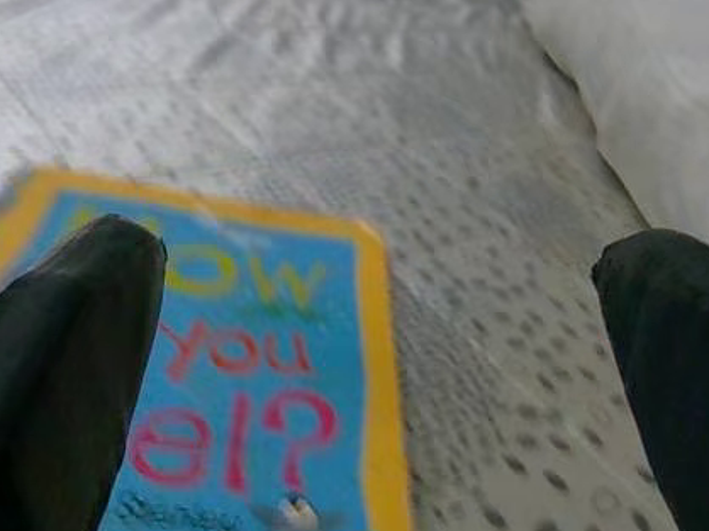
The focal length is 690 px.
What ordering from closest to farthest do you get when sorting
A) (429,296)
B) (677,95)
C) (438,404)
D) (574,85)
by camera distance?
1. (438,404)
2. (429,296)
3. (677,95)
4. (574,85)

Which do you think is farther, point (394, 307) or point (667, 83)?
point (667, 83)

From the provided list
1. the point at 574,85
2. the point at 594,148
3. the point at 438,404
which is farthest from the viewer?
the point at 574,85

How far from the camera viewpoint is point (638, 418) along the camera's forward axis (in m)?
0.095

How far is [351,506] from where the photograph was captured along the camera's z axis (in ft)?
0.697

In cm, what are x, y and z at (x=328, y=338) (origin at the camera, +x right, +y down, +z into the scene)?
(-1.0, 2.9, 27.4)

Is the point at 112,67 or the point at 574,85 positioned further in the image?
the point at 574,85

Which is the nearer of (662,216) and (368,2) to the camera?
(662,216)

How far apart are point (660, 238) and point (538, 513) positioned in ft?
0.556

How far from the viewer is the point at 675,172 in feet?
1.241

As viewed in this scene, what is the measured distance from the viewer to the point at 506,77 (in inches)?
25.11

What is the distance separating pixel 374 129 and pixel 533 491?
0.947 ft

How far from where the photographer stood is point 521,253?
375 mm

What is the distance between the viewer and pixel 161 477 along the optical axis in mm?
206

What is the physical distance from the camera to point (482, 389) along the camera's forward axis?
0.924ft

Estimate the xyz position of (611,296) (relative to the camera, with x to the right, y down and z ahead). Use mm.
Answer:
(37, 4, 101)

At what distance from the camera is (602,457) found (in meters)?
0.265

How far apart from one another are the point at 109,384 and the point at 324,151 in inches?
13.99

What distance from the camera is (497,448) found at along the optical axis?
0.257 metres

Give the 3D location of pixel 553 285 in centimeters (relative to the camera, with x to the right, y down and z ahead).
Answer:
(10.1, 1.0, 35.6)

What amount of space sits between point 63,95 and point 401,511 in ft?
1.077

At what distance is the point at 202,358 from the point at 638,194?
318mm

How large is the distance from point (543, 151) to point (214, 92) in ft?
0.795
